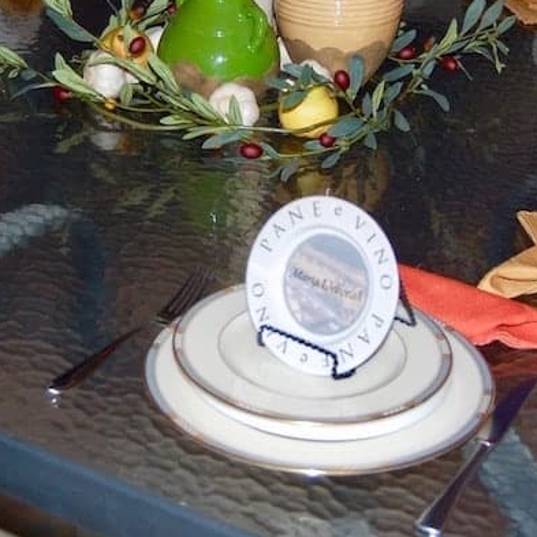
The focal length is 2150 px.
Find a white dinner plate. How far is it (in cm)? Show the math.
Position in the image: (317, 452)
Endpoints: (153, 401), (481, 422)
Apparent size = √((481 - 153)² + (422 - 401)²) = 329 px
Physical size ≈ 25.5 cm
Distance = focal length × physical size / apparent size = 2150 × 25.5 / 329 = 166.6 cm
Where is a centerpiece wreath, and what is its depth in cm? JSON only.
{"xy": [231, 105], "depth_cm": 210.9}
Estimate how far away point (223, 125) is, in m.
2.12
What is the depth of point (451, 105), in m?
2.30
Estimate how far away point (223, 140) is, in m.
2.09
